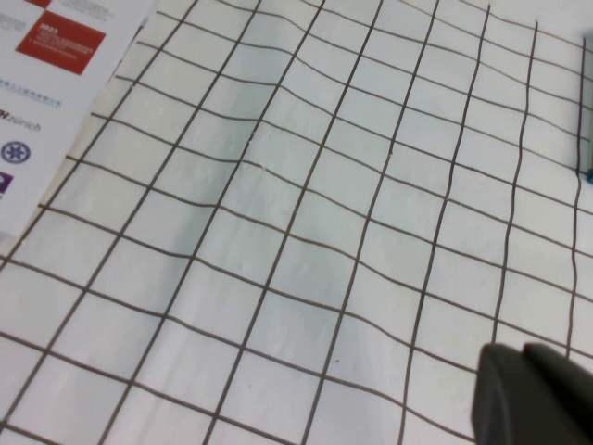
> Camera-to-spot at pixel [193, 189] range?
I'd estimate 37.2 centimeters.
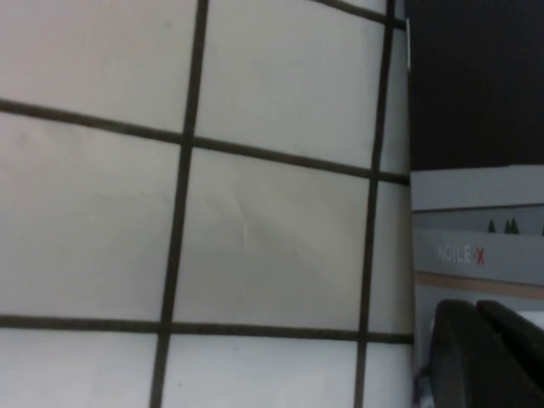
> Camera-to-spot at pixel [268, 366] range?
I'd estimate 13.0 centimeters.
